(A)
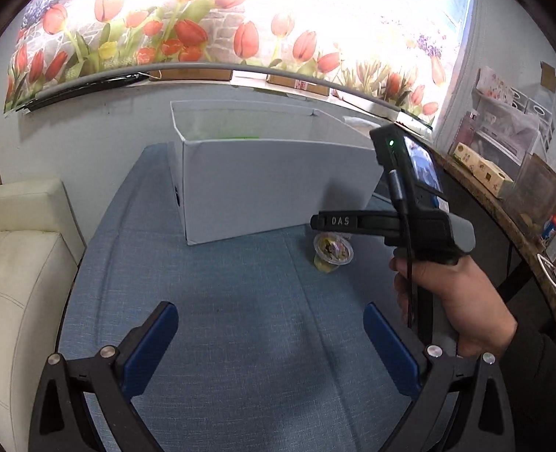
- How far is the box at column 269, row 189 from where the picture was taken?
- 23.3 cm
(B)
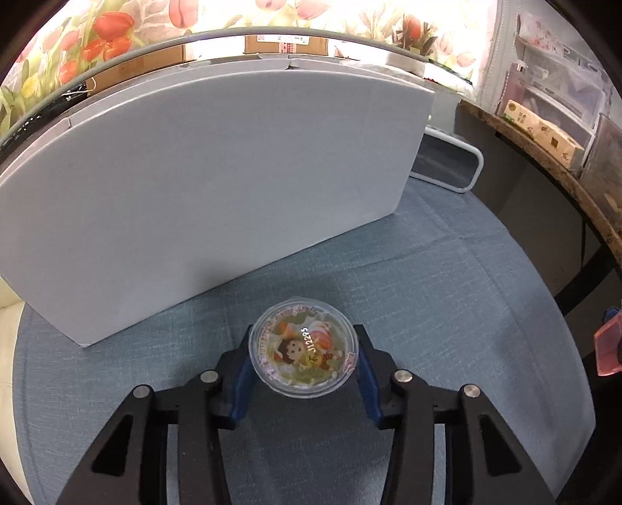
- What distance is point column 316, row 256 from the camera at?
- 16.8 cm
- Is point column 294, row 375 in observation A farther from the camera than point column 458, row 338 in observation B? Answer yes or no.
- yes
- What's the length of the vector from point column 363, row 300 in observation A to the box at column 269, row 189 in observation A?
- 15.9 cm
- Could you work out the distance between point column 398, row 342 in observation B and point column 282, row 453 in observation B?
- 9.1 cm
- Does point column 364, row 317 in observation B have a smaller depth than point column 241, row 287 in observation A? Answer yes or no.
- yes
